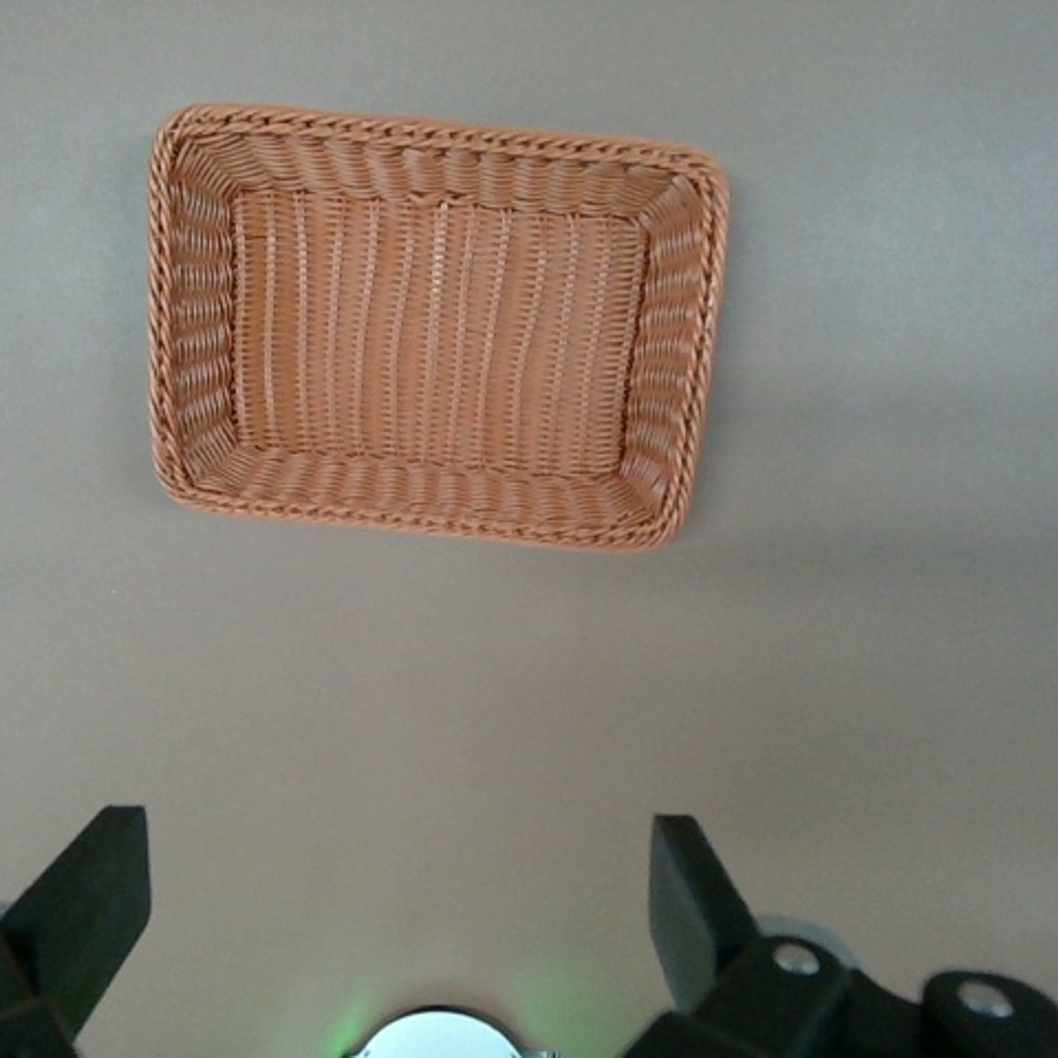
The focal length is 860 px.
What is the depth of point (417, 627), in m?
0.633
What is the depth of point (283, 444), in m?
0.605
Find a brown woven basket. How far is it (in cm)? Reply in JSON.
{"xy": [426, 325], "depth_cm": 58.0}
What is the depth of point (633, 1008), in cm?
71.0
